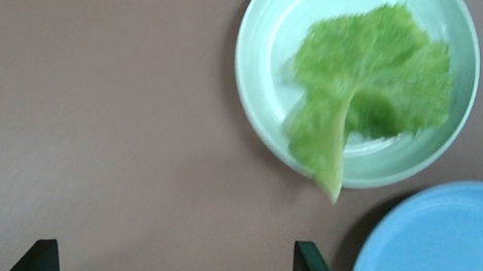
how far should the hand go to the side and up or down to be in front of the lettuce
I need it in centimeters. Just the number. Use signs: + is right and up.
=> 15.1, 8.0
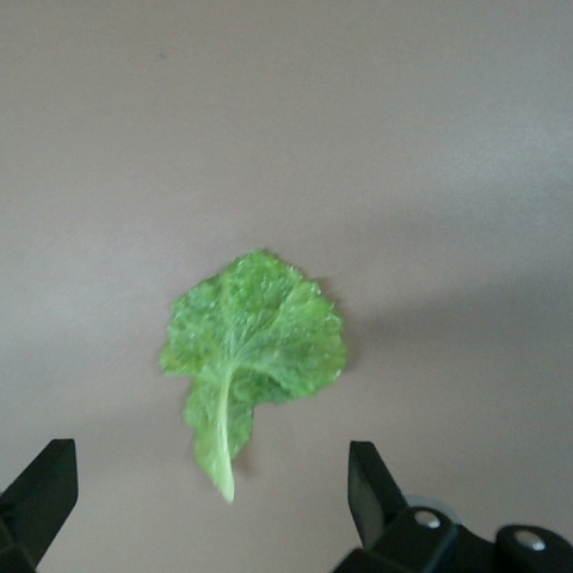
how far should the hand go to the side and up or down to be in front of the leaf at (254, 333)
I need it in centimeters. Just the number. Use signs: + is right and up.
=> 1.9, 1.9
